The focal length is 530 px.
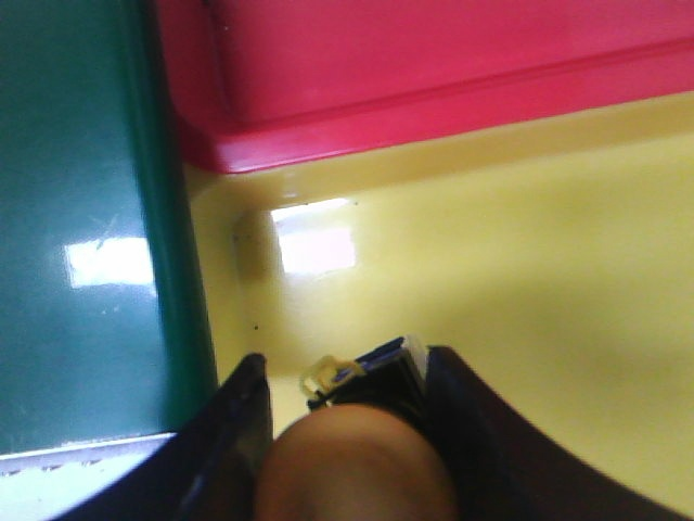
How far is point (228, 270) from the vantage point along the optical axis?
0.220m

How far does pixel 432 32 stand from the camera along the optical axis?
217 mm

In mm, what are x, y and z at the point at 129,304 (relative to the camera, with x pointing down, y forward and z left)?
(17, 161, 64)

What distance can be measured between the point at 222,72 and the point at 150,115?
0.224ft

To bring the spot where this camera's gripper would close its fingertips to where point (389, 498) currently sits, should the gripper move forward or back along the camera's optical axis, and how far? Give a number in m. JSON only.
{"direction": "back", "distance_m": 0.030}

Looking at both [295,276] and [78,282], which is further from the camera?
[295,276]

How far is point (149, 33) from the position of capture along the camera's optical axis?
0.168m

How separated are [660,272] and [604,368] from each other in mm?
44

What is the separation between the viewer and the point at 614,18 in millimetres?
209

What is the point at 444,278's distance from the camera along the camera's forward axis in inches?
8.63

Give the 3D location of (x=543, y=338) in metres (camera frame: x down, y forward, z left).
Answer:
(0.036, 0.217, -0.081)

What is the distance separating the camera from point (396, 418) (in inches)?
4.07

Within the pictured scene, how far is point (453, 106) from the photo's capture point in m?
0.187

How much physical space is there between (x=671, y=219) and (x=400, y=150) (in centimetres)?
11.3

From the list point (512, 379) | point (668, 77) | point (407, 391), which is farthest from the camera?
point (512, 379)

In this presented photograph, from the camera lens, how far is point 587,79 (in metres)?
0.183

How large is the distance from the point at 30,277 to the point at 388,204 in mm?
130

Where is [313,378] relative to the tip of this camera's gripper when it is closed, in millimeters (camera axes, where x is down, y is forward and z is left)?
(16, 81, 14)

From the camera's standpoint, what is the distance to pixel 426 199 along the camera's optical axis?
8.60 inches

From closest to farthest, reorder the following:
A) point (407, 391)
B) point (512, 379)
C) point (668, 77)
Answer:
1. point (407, 391)
2. point (668, 77)
3. point (512, 379)

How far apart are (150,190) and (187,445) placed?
0.100 meters

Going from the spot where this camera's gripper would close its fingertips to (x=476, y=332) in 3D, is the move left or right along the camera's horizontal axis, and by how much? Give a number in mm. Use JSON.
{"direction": "right", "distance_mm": 51}

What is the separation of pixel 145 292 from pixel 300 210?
0.081 meters

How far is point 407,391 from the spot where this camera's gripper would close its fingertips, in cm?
4.5

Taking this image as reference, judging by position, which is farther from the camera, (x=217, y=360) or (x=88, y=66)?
(x=217, y=360)

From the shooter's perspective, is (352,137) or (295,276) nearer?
(352,137)

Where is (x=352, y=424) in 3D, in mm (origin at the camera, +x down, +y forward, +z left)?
(33, 99, -2)
